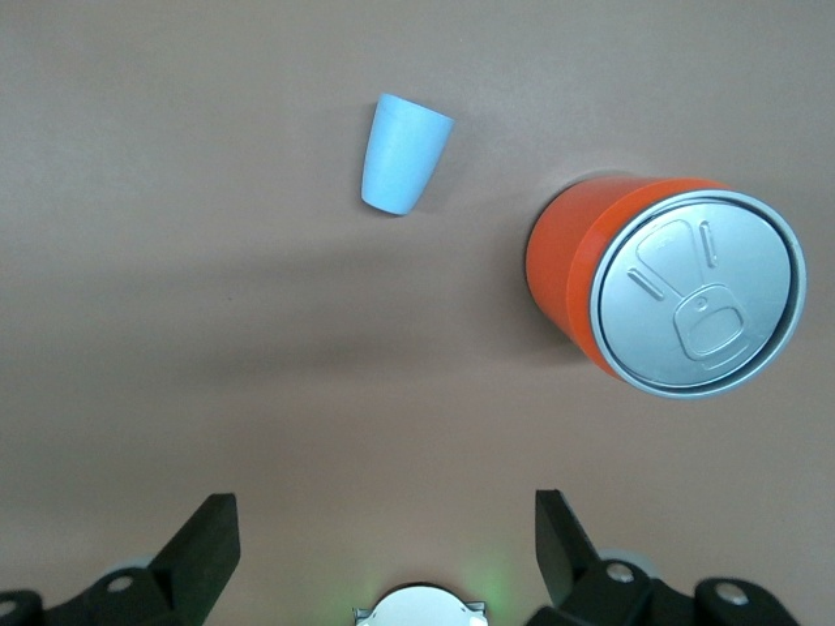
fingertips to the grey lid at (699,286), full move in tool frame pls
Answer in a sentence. In the gripper's frame, the offset from the fingertips to the grey lid at (699,286) is 8.8 inches to the right, 2.2 inches up and 8.7 inches forward.
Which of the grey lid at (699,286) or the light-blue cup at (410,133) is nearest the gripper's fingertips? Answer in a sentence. Pretty sure it's the grey lid.
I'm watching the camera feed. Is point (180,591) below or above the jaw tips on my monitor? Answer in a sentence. In the photo, point (180,591) is below the jaw tips.
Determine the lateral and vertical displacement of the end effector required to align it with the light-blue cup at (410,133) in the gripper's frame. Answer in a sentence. Go 0.2 inches to the right and 7.7 inches up.
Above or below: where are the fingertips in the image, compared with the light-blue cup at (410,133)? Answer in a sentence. The fingertips appear below the light-blue cup at (410,133) in the image.
